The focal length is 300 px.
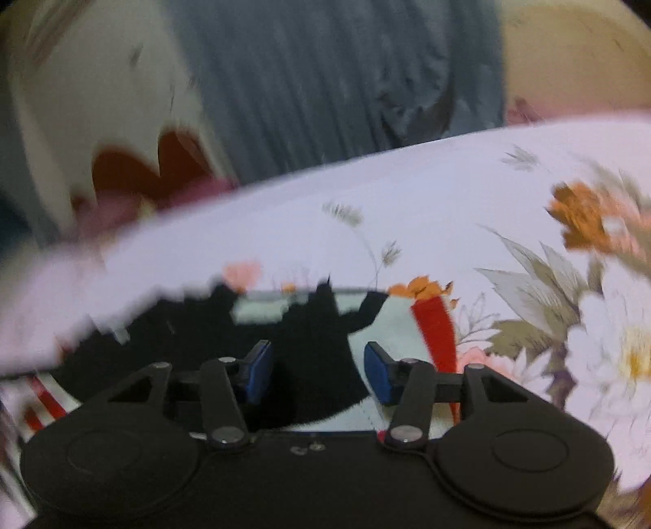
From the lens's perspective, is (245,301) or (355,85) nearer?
(245,301)

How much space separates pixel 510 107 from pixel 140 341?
160.1 cm

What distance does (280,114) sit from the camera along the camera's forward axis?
1.287 m

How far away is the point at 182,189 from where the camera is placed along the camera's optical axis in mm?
1614

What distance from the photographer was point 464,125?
1114mm

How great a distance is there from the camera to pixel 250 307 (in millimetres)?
249

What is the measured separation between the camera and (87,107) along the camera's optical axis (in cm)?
129.5

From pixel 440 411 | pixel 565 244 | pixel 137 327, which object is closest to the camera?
pixel 440 411

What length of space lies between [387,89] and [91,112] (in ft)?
5.967

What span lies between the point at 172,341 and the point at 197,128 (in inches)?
60.41

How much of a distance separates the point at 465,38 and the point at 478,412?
1429mm

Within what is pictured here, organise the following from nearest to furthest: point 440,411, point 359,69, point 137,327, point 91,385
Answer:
1. point 440,411
2. point 91,385
3. point 137,327
4. point 359,69

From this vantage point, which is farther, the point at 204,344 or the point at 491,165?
the point at 491,165

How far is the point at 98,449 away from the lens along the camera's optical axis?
4.2cm

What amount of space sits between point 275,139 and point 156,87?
802mm

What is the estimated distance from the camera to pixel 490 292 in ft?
0.605

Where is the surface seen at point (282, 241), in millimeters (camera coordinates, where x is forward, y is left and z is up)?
(316, 39, 38)

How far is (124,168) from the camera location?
61.14 inches

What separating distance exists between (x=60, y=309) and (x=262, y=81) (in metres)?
1.261

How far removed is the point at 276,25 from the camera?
0.987 metres

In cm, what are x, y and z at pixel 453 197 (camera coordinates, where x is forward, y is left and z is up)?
(27.4, -13.3, 8.0)

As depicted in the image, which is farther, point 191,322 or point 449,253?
point 191,322

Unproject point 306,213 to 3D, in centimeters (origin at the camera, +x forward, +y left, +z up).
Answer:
(34.5, 1.5, 7.5)
